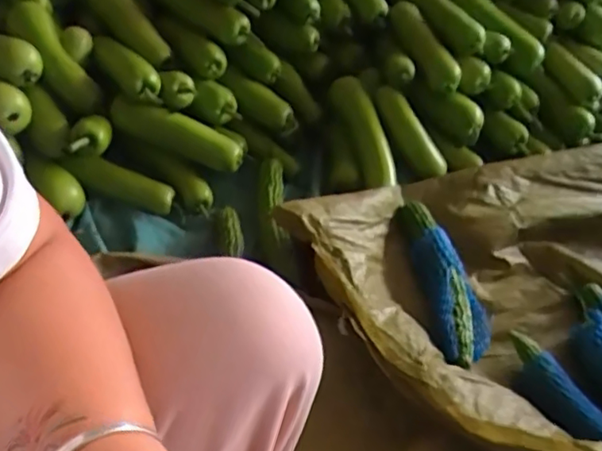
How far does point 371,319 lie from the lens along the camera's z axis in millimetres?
763

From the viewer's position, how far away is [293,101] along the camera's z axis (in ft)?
3.65

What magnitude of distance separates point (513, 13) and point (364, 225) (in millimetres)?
570

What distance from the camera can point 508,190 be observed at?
3.373 ft

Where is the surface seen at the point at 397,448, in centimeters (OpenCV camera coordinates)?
(11.4, 26.4, 68.7)

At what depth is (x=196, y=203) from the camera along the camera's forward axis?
966mm

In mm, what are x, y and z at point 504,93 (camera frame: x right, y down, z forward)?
(388, -252, 1104)

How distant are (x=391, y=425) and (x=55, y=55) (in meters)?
0.77

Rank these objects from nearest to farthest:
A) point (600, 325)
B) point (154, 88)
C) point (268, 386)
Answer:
1. point (268, 386)
2. point (600, 325)
3. point (154, 88)

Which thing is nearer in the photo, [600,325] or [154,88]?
[600,325]

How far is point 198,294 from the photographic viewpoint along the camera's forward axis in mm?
359

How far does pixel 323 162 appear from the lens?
3.719ft

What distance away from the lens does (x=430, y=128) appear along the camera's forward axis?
3.706 feet

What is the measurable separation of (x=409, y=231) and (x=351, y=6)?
454mm

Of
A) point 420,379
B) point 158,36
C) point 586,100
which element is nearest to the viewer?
point 420,379

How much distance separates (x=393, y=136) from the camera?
1.10 metres

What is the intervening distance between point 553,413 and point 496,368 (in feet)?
0.31

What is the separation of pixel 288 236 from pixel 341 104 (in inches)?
12.64

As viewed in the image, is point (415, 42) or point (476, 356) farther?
point (415, 42)

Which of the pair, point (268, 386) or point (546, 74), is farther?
point (546, 74)

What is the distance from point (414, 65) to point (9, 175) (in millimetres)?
865

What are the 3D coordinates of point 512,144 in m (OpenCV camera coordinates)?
(0.413, -0.159, 1.131)

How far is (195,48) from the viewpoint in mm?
1005
